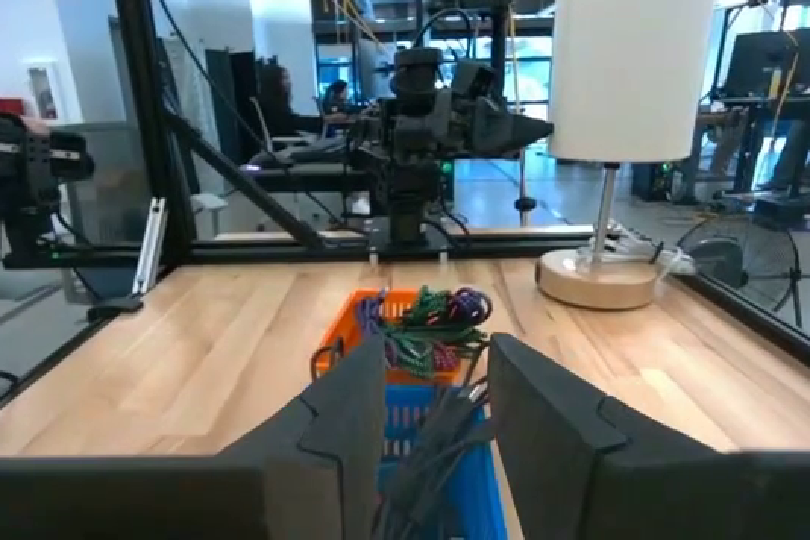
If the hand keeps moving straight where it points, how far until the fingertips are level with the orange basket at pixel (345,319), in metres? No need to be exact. 0.31
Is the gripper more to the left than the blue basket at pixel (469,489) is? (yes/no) Yes
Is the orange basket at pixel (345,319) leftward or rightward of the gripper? left
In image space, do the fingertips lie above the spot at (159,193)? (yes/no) No
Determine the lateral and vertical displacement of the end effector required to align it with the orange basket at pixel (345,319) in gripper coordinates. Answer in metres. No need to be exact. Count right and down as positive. -0.06, 0.14
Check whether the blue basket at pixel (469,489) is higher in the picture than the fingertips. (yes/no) No
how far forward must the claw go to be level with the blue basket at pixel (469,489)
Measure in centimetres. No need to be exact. 11
